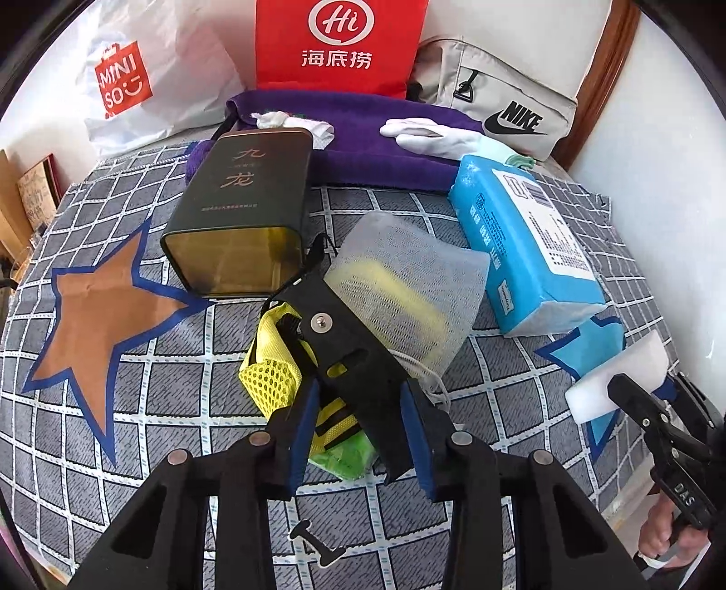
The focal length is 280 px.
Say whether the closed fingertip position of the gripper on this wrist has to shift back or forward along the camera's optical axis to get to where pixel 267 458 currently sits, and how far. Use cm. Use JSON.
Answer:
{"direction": "back", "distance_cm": 6.1}

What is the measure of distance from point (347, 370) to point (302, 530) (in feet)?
0.29

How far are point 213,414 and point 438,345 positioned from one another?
12.9 cm

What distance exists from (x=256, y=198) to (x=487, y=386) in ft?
0.58

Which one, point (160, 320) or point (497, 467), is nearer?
point (497, 467)

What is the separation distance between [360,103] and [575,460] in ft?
1.58

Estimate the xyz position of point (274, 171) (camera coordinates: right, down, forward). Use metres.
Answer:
(-0.050, -0.085, 0.143)

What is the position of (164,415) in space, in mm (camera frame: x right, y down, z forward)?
(-111, 57, 123)

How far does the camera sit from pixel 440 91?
0.33 metres

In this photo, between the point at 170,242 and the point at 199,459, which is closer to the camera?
the point at 199,459

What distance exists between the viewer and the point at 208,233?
12.0 centimetres

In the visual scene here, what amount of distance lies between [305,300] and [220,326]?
0.07 metres

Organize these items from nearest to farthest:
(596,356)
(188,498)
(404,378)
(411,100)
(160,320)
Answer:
(188,498), (404,378), (160,320), (596,356), (411,100)

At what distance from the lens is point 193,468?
62 mm

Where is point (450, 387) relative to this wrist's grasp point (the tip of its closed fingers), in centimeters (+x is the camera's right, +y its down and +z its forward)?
(5.7, 0.9, 3.1)

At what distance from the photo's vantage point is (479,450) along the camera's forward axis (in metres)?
0.07

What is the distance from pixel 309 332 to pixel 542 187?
440mm

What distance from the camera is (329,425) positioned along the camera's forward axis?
11.3 cm

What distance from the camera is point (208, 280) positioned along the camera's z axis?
6.01 inches

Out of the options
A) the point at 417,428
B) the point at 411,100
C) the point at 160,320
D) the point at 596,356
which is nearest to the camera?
the point at 417,428

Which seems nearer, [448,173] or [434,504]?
[434,504]

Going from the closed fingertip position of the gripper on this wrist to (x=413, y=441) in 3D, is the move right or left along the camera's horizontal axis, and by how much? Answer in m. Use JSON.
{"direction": "right", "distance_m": 0.019}

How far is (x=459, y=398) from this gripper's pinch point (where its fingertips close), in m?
0.07

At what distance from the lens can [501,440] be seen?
0.15m

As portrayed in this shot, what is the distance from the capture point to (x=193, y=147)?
0.25 metres

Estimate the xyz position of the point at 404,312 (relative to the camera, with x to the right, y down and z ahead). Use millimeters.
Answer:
(24, -2, 145)

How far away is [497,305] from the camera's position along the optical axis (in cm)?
18.9
